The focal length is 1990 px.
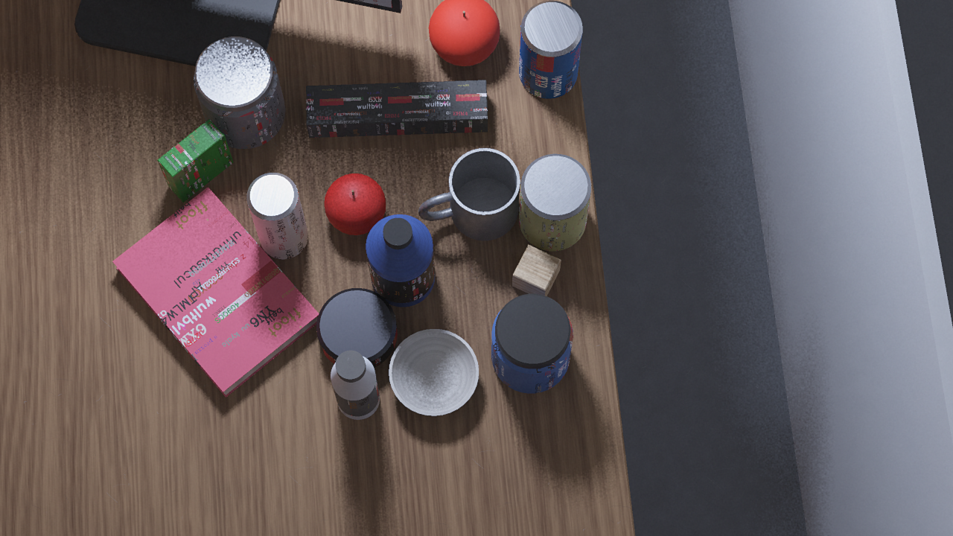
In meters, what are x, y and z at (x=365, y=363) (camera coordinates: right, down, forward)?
(-0.112, 0.097, 2.008)

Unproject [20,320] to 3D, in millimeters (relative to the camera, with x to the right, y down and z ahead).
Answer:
(-492, 57, 2142)

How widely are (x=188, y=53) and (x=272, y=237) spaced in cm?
27.3

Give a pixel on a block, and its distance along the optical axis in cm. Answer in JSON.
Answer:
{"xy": [536, 272], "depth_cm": 211.7}

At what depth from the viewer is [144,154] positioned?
220.2cm

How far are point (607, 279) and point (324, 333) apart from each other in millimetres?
865

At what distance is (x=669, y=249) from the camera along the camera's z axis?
2903mm

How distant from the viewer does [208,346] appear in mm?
2107

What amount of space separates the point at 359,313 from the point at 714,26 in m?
1.110

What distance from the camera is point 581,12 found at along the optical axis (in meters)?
3.023

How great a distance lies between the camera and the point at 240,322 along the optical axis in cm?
211.6

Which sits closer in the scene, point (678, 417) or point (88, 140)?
point (88, 140)

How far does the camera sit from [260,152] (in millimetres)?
2202

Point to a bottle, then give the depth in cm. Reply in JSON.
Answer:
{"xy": [400, 260], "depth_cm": 203.5}

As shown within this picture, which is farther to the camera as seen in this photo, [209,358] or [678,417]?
[678,417]

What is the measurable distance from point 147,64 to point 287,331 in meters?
0.363

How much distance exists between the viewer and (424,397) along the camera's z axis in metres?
2.109

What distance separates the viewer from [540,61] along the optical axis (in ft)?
6.970
